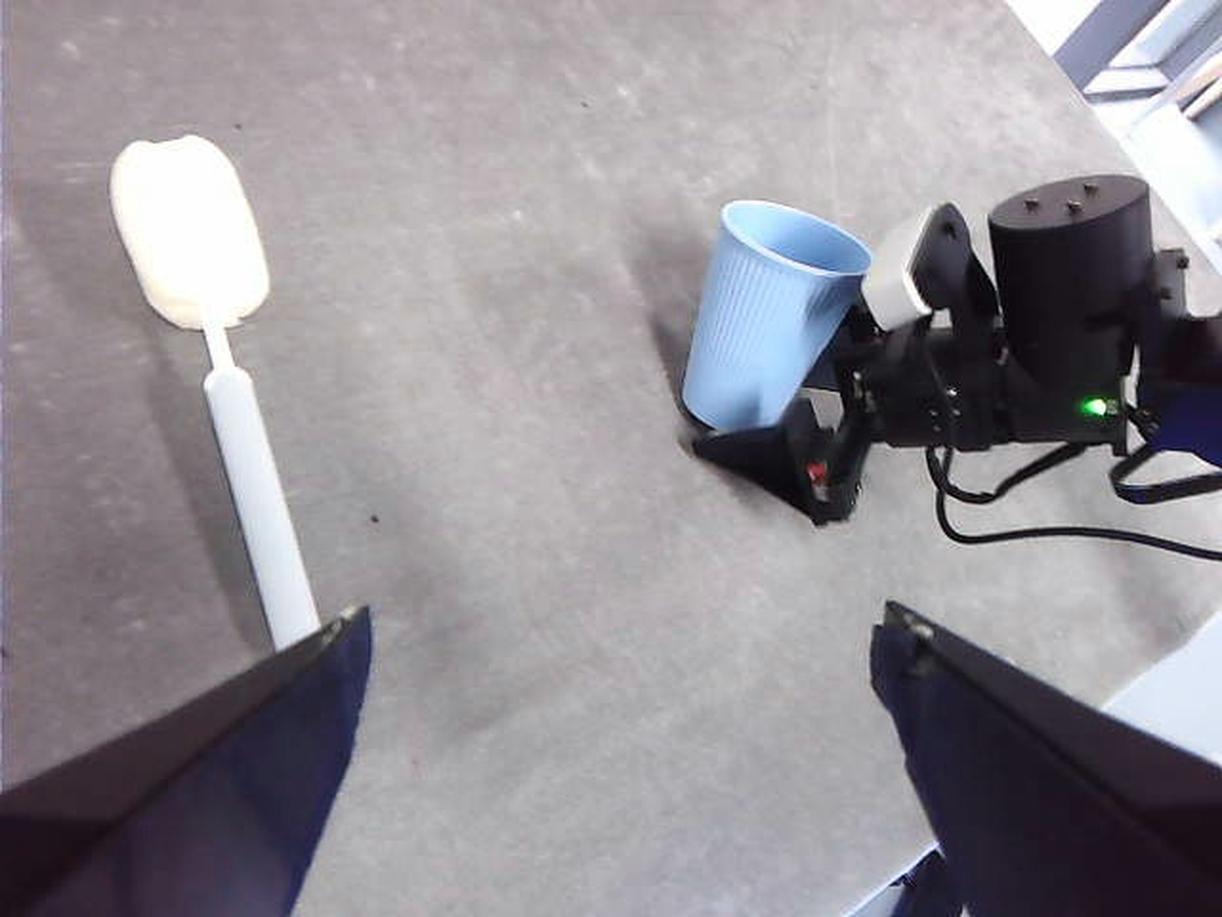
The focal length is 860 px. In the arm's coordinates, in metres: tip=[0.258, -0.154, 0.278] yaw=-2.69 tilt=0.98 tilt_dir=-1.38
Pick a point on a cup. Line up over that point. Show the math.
Cup: pixel (764, 316)
Spot straight below the gripper: (381, 892)
Error right in the picture ~ 0.138 m
Error up in the picture ~ 0.251 m
Picture right, in the arm's axes = (cos(yaw), sin(yaw)) = (cos(-2.69), sin(-2.69)) = (-0.900, -0.436)
Picture up, in the arm's axes = (-sin(yaw), cos(yaw)) = (0.436, -0.900)
Move = error right * picture right + error up * picture up = 0.138 * (-0.900, -0.436) + 0.251 * (0.436, -0.900) = (-0.015, -0.286) m
New position = tip + move = (0.258, -0.154) + (-0.015, -0.286) = (0.243, -0.440) m
Distance to move = sqrt((-0.015)**2 + (-0.286)**2) = 0.286 m
Lined up to begin with (within 0.02 m)? 0.286 >= 0.02, so no
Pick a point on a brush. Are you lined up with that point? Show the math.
Brush: pixel (251, 480)
Spot straight below the gripper: (381, 892)
Error right in the picture ~ -0.080 m
Error up in the picture ~ 0.152 m
Picture right, in the arm's axes = (cos(yaw), sin(yaw)) = (cos(-2.69), sin(-2.69)) = (-0.900, -0.436)
Picture up, in the arm's axes = (-sin(yaw), cos(yaw)) = (0.436, -0.900)
Move = error right * picture right + error up * picture up = -0.080 * (-0.900, -0.436) + 0.152 * (0.436, -0.900) = (0.138, -0.102) m
New position = tip + move = (0.258, -0.154) + (0.138, -0.102) = (0.396, -0.256) m
Distance to move = sqrt(0.138**2 + (-0.102)**2) = 0.172 m
Lined up (within 0.02 m)? 0.172 >= 0.02, so no
